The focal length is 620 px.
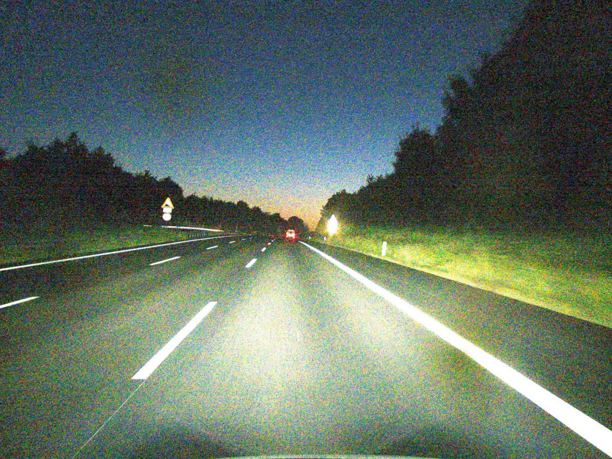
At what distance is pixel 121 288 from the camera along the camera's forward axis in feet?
49.2

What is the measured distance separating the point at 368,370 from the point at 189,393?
202cm

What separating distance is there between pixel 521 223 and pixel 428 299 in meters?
12.2

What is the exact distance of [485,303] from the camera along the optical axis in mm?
13120

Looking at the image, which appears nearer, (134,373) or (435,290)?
(134,373)

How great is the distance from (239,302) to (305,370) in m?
6.02

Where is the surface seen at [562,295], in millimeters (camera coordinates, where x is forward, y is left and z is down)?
(14010, -5814, 1412)

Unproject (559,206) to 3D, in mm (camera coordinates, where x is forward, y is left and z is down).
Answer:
(19845, -8135, -712)

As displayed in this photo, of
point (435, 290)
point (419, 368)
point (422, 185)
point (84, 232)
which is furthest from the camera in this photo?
point (422, 185)

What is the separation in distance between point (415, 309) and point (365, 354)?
4.59 meters

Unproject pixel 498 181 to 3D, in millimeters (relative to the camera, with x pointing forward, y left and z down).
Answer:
(28070, -8747, -2091)

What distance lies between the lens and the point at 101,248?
35539mm

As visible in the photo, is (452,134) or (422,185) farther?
(422,185)

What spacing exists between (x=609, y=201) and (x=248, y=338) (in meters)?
12.5

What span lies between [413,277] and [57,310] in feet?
38.5

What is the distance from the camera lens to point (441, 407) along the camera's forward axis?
5.35m

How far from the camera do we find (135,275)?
62.0 ft

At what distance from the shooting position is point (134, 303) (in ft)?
40.6

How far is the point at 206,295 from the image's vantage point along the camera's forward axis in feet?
45.5

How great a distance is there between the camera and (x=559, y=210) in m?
21.0

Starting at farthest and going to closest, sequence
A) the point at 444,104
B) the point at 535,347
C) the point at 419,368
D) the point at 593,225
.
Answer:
the point at 444,104, the point at 593,225, the point at 535,347, the point at 419,368

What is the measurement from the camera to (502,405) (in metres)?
5.62

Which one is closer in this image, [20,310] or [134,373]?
[134,373]
